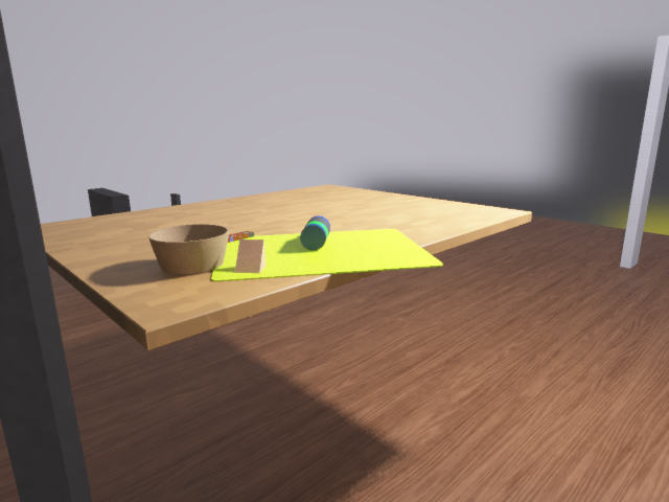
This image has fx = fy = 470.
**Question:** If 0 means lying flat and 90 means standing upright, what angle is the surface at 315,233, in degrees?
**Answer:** 90

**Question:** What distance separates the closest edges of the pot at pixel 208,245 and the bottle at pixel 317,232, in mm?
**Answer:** 138

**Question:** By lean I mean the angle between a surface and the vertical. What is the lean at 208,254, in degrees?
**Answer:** 14

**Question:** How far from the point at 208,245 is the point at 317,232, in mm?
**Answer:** 215

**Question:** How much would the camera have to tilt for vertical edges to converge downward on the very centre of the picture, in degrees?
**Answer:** 74

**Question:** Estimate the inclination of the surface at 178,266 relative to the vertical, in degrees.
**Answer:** 16

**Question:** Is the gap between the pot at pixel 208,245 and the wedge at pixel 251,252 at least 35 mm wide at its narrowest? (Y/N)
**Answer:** N

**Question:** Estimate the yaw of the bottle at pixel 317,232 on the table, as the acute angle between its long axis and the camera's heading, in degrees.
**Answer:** 5

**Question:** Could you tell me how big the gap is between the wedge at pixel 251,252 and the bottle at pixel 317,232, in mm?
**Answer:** 111

